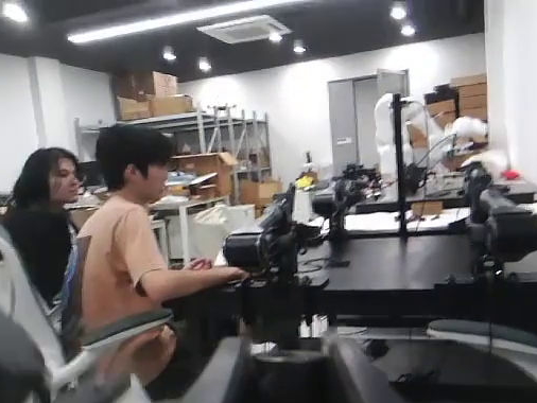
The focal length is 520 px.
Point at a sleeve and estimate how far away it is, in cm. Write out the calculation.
Position in the image: (134, 235)
Endpoints: (121, 253), (155, 239)
Apparent size = √((155 - 121)² + (253 - 239)²) = 37 px
True size ≈ 10.6 cm
Distance from the camera = focal length × true size / apparent size = 520 × 10.6 / 37 = 149.0 cm
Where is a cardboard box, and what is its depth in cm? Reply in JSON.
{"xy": [464, 84], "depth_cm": 586.4}
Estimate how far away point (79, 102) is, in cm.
589.1
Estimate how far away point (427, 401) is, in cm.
214.1
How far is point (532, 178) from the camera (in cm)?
304.8
